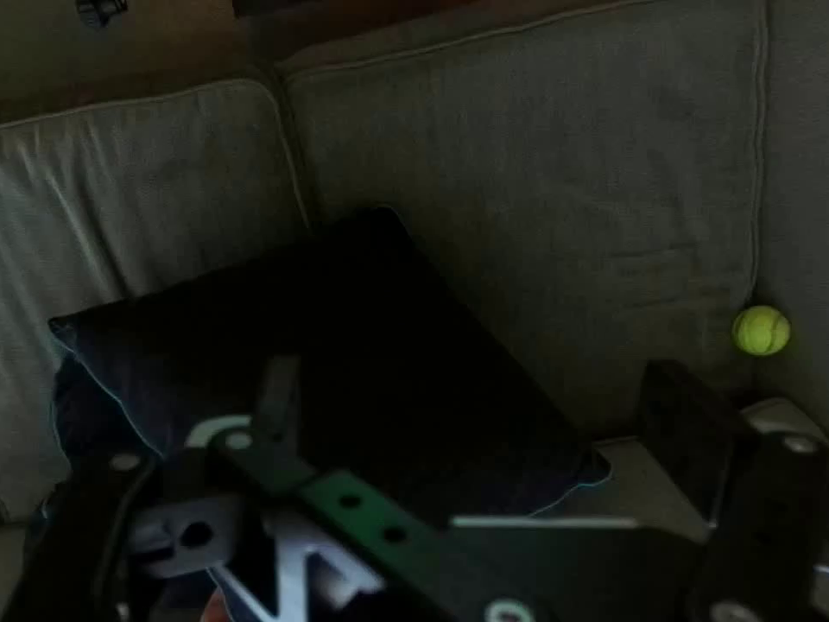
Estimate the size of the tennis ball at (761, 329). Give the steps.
Physical size ≈ 6.5 cm
Opposite edges: (761, 305), (761, 357)
Apparent size = 357 − 305 = 52 px
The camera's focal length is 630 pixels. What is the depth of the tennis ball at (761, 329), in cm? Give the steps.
Distance = focal length × physical size ÷ apparent size = 630 × 6.5 ÷ 52 = 78.8 cm
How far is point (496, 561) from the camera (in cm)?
8.3
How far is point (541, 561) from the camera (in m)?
0.088
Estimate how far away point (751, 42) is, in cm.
69.9
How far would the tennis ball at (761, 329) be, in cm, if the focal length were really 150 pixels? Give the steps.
Distance = focal length × physical size ÷ apparent size = 150 × 6.5 ÷ 52 = 18.8 cm
